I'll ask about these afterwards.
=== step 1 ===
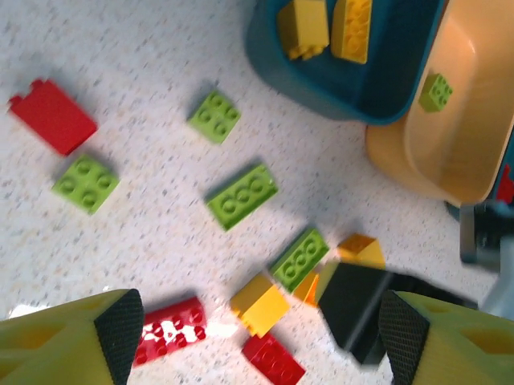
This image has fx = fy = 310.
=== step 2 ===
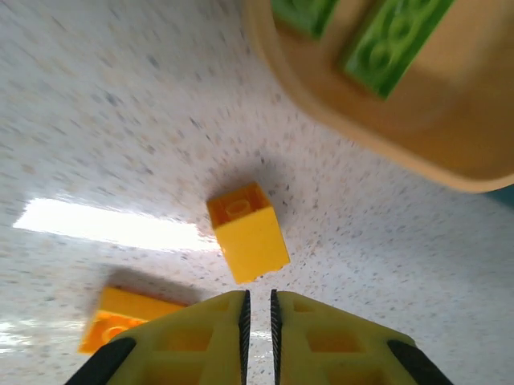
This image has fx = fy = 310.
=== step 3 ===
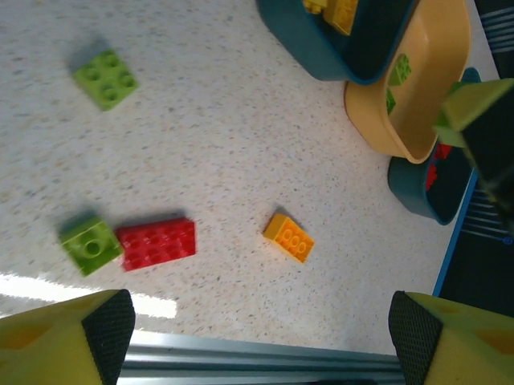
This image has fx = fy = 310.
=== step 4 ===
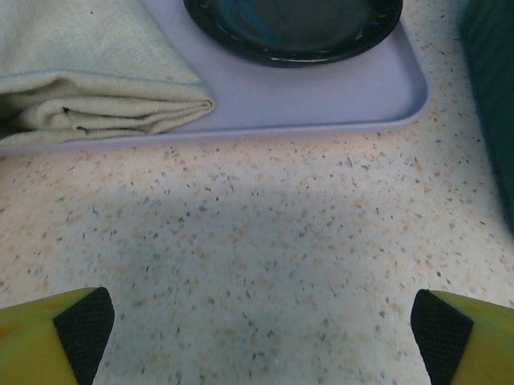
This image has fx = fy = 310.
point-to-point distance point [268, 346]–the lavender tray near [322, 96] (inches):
6
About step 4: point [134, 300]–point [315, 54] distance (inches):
7
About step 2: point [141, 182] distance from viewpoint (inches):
6
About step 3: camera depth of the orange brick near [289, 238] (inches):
14
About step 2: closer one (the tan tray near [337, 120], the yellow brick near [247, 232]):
tan tray
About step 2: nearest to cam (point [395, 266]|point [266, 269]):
point [266, 269]
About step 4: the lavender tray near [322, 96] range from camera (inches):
8
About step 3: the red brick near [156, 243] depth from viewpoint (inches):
10
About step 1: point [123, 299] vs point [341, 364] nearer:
point [123, 299]
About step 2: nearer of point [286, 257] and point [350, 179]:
point [286, 257]
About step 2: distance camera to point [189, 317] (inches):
3
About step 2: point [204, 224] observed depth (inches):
7
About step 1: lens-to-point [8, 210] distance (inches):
8
